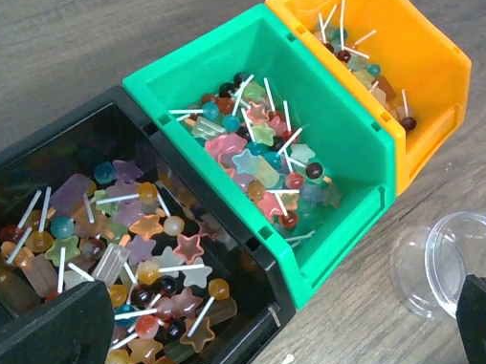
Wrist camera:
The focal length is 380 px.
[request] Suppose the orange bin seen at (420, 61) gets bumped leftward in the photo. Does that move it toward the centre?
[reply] yes
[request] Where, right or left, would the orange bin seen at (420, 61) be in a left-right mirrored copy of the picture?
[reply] left
